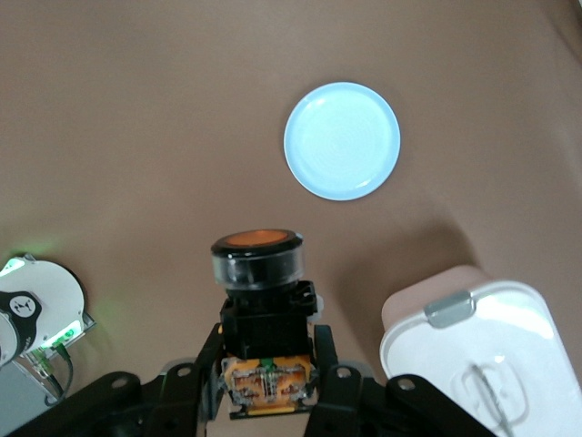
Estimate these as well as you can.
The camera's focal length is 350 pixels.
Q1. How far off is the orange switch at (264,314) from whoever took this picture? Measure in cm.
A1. Approx. 13.1 cm

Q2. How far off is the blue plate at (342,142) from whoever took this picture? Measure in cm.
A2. Approx. 58.2 cm

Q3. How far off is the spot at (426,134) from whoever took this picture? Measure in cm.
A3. Approx. 57.5 cm

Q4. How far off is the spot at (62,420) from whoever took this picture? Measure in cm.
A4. Approx. 9.2 cm

